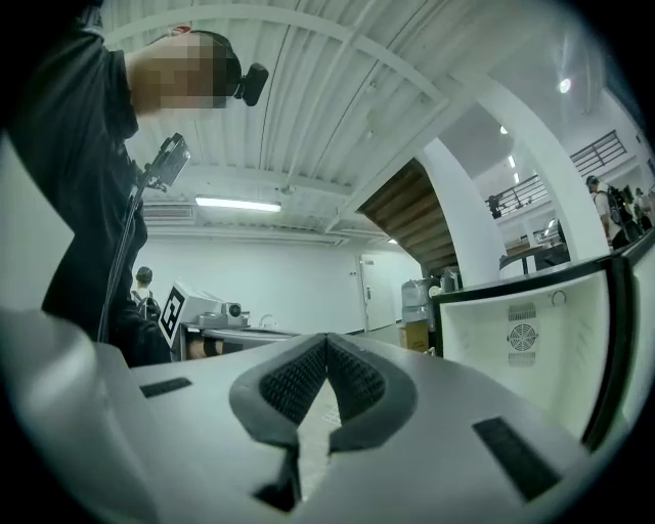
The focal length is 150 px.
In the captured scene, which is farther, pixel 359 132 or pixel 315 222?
pixel 315 222

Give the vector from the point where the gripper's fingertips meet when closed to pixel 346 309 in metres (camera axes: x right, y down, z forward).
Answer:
(0.521, 1.130, 3.575)

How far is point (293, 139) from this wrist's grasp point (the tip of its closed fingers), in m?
2.017

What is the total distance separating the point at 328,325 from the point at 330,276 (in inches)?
45.77

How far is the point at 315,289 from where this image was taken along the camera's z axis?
11.548 ft

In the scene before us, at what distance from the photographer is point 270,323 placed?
2.785 metres

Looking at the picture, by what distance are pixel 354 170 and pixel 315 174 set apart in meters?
0.564

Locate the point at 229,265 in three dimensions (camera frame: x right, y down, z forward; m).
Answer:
(-1.983, 0.086, 2.915)

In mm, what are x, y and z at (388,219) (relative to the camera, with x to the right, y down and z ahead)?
(1191, -795, 2757)

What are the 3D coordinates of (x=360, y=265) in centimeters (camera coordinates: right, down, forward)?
(96.3, 11.3, 415.6)

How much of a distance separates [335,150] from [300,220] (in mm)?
1791

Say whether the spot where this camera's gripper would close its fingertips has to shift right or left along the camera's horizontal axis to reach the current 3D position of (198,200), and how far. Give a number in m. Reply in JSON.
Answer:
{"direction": "left", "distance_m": 1.701}

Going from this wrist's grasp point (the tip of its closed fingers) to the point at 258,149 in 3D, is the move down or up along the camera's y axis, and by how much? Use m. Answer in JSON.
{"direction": "up", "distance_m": 1.390}

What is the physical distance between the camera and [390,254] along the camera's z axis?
4774mm

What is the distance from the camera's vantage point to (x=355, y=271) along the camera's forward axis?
4085 mm

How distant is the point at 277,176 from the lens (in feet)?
6.287

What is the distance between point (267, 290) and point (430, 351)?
9.793 ft

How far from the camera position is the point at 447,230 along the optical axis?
2250mm

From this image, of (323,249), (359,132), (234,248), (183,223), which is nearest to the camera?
(359,132)

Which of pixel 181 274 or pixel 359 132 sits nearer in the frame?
pixel 359 132

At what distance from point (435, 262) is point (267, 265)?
11.824 ft

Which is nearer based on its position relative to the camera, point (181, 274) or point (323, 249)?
point (181, 274)

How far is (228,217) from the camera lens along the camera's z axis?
9.214 feet

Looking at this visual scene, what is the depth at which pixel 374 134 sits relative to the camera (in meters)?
1.402

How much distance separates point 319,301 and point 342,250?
148.5 cm

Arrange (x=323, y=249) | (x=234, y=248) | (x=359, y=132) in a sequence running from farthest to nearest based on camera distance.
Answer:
(x=323, y=249) > (x=234, y=248) > (x=359, y=132)

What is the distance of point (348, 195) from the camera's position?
2315 millimetres
